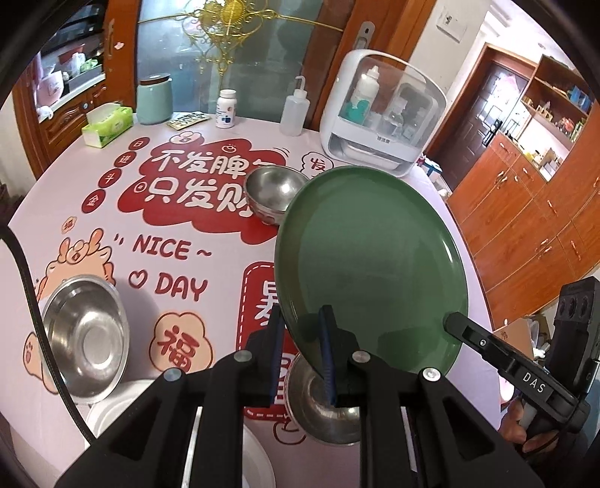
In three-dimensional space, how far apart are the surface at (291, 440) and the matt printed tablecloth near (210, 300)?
0.200 m
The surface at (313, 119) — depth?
0.606 m
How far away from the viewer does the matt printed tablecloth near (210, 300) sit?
0.275 m
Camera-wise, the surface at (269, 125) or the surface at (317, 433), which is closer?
the surface at (317, 433)
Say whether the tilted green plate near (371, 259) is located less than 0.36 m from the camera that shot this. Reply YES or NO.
YES
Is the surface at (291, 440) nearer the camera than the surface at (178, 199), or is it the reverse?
the surface at (291, 440)
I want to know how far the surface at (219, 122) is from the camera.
0.499 m
